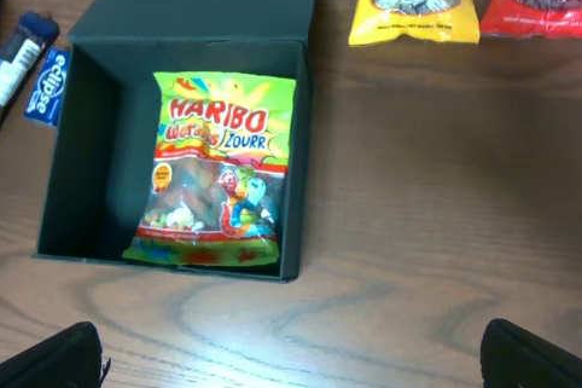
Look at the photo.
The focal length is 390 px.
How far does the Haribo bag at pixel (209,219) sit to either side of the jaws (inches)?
2.7 to the left
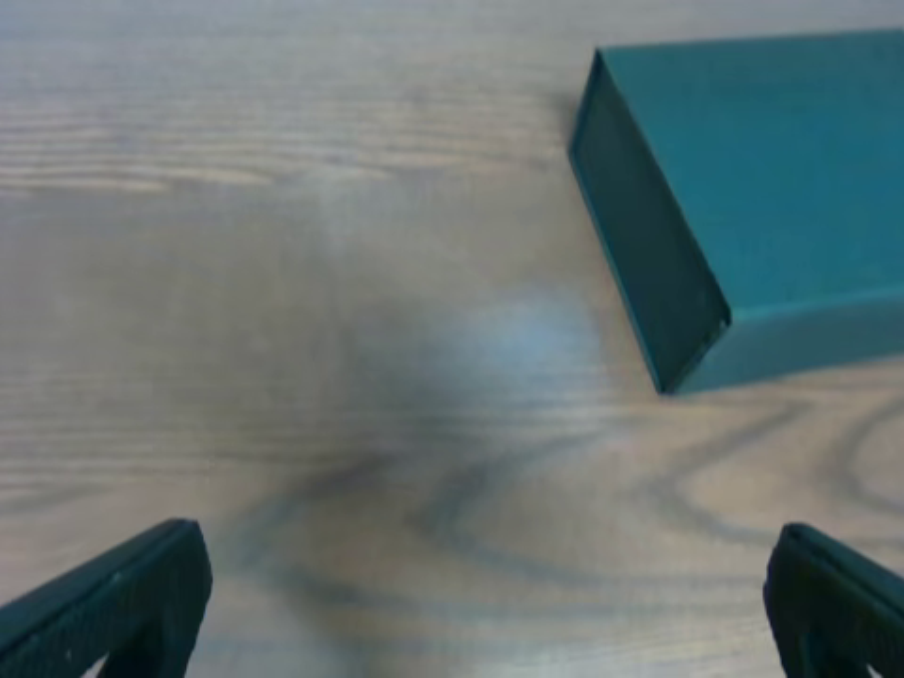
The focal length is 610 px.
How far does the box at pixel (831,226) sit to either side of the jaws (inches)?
6.4 to the right
